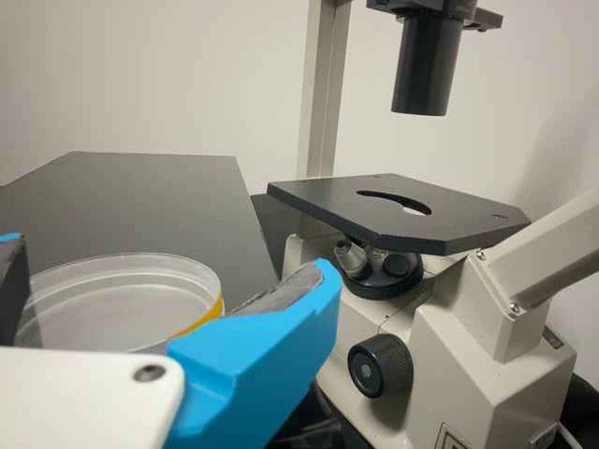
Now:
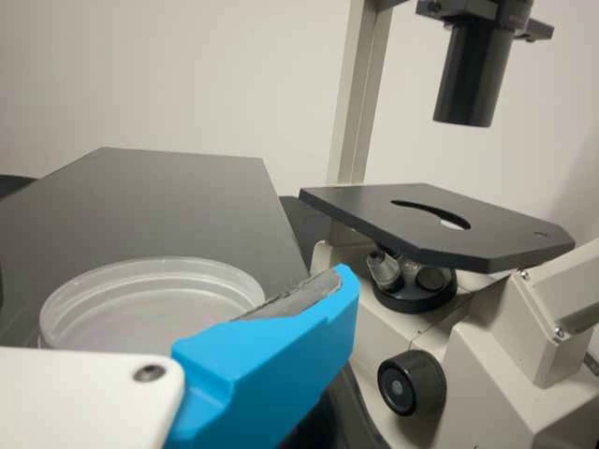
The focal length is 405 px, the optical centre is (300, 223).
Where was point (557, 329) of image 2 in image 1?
[512, 305]
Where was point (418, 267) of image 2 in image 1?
[385, 254]
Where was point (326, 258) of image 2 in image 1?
[297, 251]
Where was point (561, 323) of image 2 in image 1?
[516, 299]
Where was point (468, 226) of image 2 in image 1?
[429, 212]
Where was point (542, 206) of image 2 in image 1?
[505, 191]
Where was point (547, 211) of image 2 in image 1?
[510, 197]
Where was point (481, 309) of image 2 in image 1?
[443, 290]
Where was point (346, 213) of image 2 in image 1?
[312, 205]
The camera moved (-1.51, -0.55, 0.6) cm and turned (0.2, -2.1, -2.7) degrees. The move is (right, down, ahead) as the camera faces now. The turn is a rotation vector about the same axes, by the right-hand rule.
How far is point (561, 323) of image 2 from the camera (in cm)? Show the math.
In image 1: (516, 299)
Lens distortion: small
Without the rotation = (516, 299) rotated by (-0.2, 2.1, 2.7) degrees = (532, 313)
Disparity in x = 532 − 561 = -29 px
Pixels from centre = 532 − 300 = 232 px
Depth = (focal length × move right − pixels from centre × move ahead) / disparity = (405 × (-1.51) − 232 × 0.6) / (-29) = (-611.55 − 139.2) / (-29) = -750.75 / (-29) = 25.9 cm
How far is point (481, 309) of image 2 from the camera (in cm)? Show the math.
In image 1: (443, 290)
Lens distortion: small
Without the rotation = (443, 290) rotated by (-0.2, 2.1, 2.7) degrees = (457, 299)
Disparity in x = 457 − 481 = -24 px
Pixels from centre = 457 − 300 = 157 px
Depth = (focal length × move right − pixels from centre × move ahead) / disparity = (405 × (-1.51) − 157 × 0.6) / (-24) = (-611.55 − 94.2) / (-24) = -705.75 / (-24) = 29.4 cm
